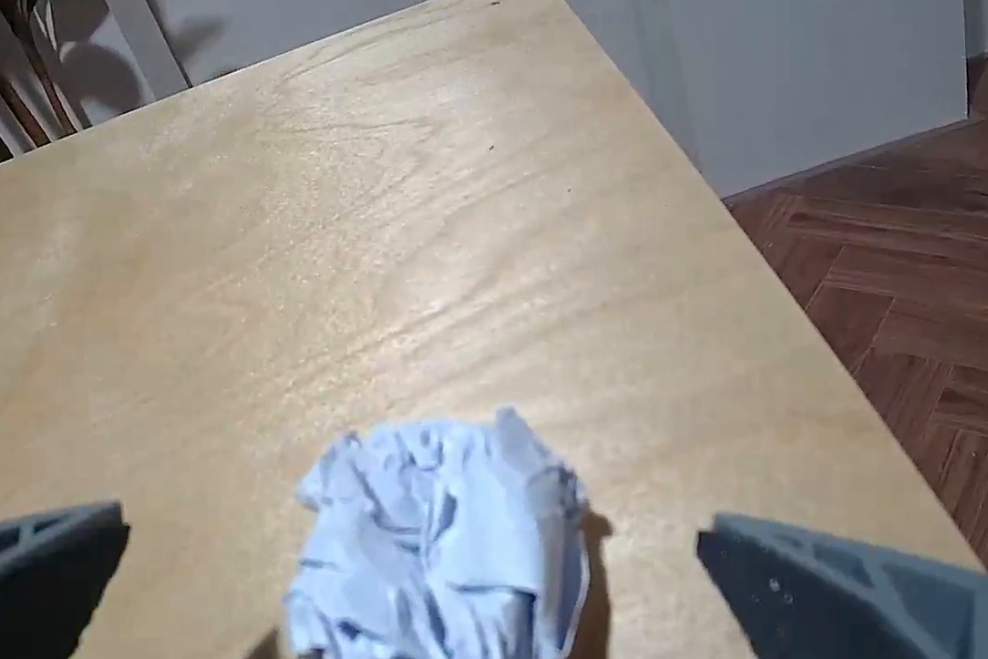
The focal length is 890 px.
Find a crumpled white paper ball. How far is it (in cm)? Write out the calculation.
Location: (437, 598)
Edge pixels: (287, 631), (586, 591)
Size in pixels = √((586 - 287)² + (631 - 591)²) = 302 px
Real size ≈ 3.9 cm
Depth = focal length × real size / size in pixels = 890 × 3.9 / 302 = 11.5 cm
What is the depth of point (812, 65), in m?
1.409
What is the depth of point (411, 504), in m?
0.125
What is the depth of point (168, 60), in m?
1.486
